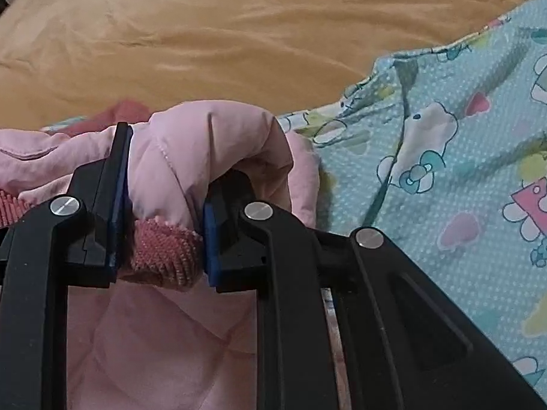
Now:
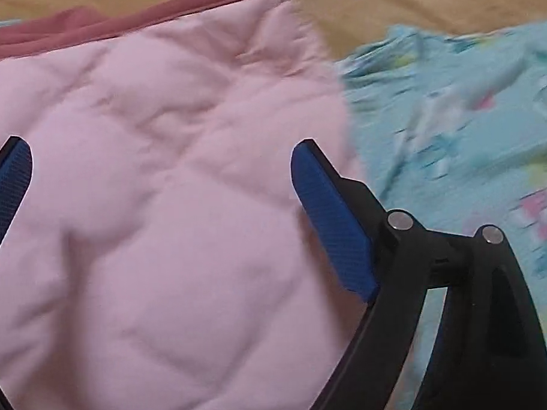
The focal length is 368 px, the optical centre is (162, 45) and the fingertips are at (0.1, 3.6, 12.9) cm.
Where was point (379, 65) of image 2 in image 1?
[366, 100]
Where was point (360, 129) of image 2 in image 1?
[352, 161]
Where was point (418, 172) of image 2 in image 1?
[402, 191]
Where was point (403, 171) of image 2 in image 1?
[388, 193]
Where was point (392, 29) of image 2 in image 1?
[377, 62]
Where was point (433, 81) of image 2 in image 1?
[420, 101]
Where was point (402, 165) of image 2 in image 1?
[387, 188]
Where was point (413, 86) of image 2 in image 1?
[398, 112]
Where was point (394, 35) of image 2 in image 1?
[377, 69]
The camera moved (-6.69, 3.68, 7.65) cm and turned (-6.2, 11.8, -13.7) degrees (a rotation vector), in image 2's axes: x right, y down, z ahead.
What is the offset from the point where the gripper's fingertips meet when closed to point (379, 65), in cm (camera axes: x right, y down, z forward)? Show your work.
Match in image 1: (366, 100)
Lens distortion: large, but it has little effect on this depth
Without the rotation = (366, 100) rotated by (6.2, -11.8, 13.7) degrees = (262, 91)
Parallax in x = 262 - 379 = -117 px
Pixels from centre = 262 - 162 = 100 px
Depth = (focal length * move right - pixels from centre * move ahead) / parallax = (368 * (-6.69) - 100 * 7.65) / (-117) = (-2461.92 - 765) / (-117) = -3226.92 / (-117) = 27.6 cm
Right of the camera ~ 18.7 cm
Down from the camera ~ 1.7 cm
Offset = (right, down, depth) - fingertips = (18.7, 1.7, 27.6) - (0.1, 3.6, 12.9) = (18.6, -1.9, 14.7) cm
Between the fingers? no
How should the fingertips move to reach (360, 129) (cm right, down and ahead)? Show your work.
Match in image 1: (352, 161)
Lens distortion: large, but it has little effect on this depth
Without the rotation = (352, 161) rotated by (6.2, -11.8, 13.7) degrees = (236, 141)
Parallax in x = 236 - 360 = -124 px
Pixels from centre = 236 - 162 = 74 px
Depth = (focal length * move right - pixels from centre * move ahead) / parallax = (368 * (-6.69) - 74 * 7.65) / (-124) = (-2461.92 - 566.1) / (-124) = -3028.02 / (-124) = 24.4 cm
Right of the camera ~ 15.0 cm
Down from the camera ~ 6.3 cm
Offset = (right, down, depth) - fingertips = (15.0, 6.3, 24.4) - (0.1, 3.6, 12.9) = (14.9, 2.7, 11.5) cm
Between the fingers? no
